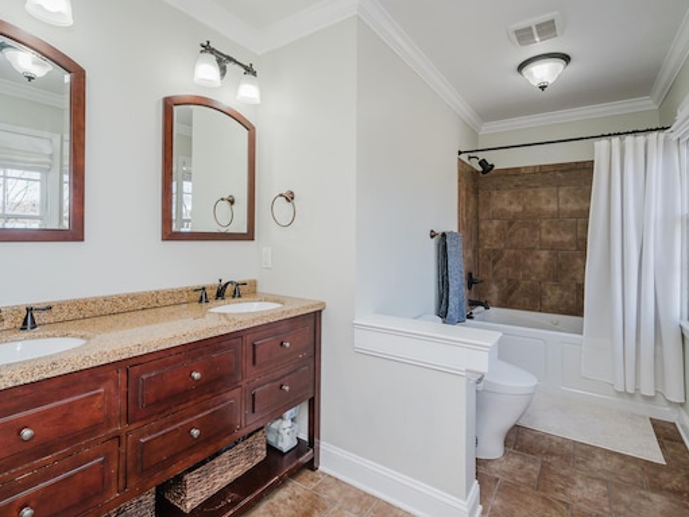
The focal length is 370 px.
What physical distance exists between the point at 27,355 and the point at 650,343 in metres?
3.49

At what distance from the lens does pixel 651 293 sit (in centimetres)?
260

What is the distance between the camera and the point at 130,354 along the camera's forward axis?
1163 mm

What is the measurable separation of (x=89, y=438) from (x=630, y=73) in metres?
3.73

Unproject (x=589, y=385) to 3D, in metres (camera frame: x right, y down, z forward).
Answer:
(1.89, 0.98, 2.84)

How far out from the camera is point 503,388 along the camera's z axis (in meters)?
1.98

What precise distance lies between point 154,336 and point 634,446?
2.75 meters

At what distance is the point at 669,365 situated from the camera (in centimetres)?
251

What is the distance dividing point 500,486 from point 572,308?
7.57ft

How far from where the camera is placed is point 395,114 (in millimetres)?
2270

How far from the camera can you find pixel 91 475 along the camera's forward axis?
3.57 feet

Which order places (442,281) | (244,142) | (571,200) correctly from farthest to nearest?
(571,200) > (442,281) > (244,142)

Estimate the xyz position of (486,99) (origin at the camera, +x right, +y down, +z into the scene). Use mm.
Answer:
(1204, -1349, 3211)

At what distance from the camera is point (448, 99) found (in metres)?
3.04

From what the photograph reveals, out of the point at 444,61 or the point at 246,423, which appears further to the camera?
the point at 444,61

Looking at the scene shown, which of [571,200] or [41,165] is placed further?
[571,200]

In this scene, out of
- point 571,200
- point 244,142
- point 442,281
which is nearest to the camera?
point 244,142

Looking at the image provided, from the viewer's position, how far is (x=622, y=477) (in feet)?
6.36

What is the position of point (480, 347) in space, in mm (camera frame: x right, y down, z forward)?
(557, 365, 1518)

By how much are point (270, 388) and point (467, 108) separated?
293 centimetres

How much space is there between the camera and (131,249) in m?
1.73

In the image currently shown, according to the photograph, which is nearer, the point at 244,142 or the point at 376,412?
the point at 376,412

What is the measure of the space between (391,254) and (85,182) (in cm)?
154
